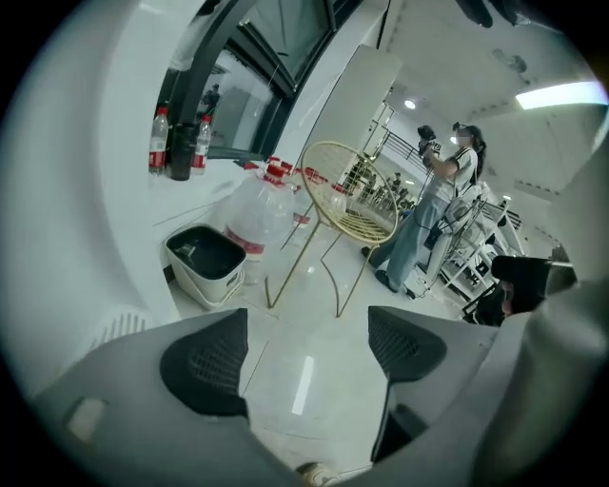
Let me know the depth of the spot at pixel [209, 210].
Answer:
53.3 cm
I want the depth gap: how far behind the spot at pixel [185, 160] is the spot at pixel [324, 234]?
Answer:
92.5 cm
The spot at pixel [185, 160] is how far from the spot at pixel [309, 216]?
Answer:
76.5 cm
